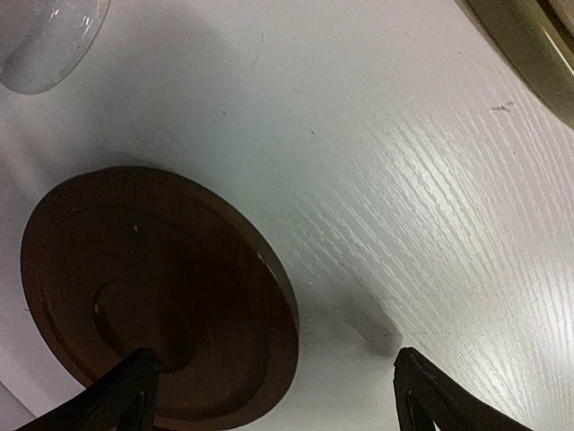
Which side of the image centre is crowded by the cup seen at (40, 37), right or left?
Left.

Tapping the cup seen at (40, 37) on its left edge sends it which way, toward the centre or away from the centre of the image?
Toward the centre.

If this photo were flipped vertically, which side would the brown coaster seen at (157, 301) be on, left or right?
Left.

